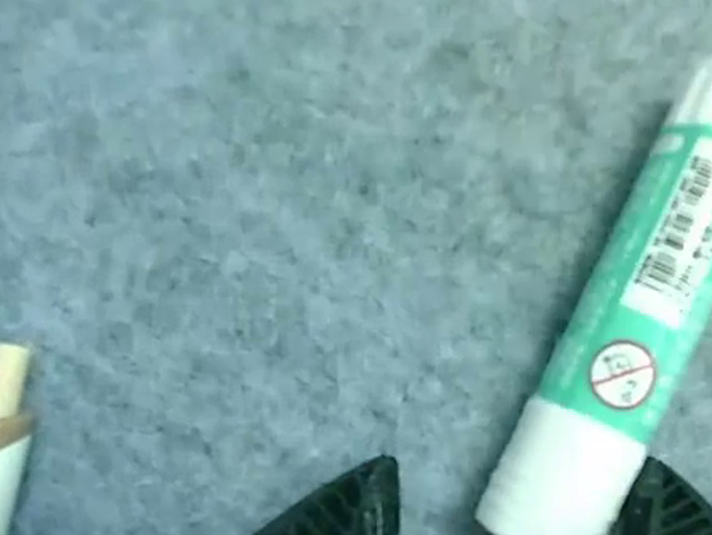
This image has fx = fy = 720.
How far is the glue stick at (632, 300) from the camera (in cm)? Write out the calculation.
Real size ≈ 1.9 cm
Edges: (590, 280), (700, 333)
Size in pixels = √((700 − 590)² + (333 − 280)²) = 122 px
Distance from the camera = focal length × real size / size in pixels = 720 × 1.9 / 122 = 11.2 cm
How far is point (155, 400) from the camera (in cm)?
12.1
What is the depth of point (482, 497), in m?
0.118
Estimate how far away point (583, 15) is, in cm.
12.6
